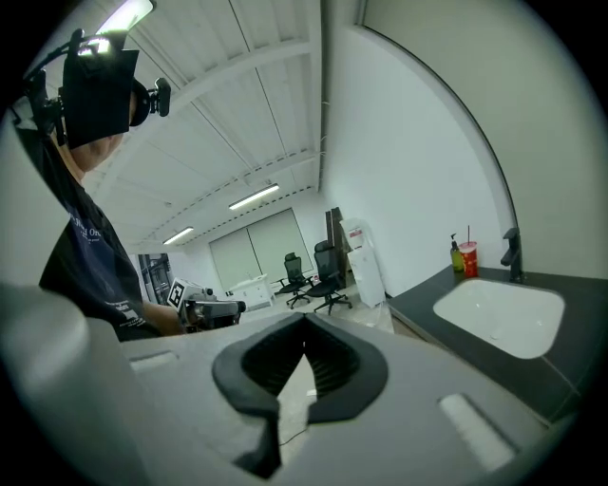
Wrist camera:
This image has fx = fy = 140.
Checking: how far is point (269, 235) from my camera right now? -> 3.717 m.
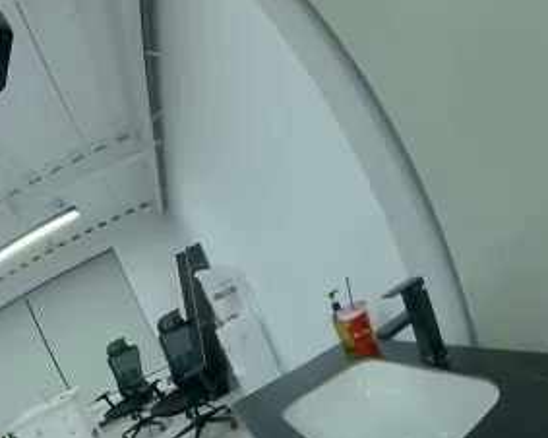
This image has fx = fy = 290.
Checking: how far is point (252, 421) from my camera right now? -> 0.596 m.
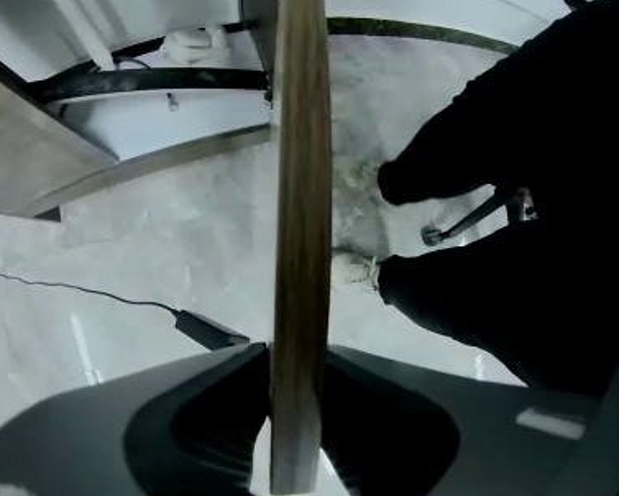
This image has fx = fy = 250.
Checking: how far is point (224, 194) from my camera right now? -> 0.635 m.
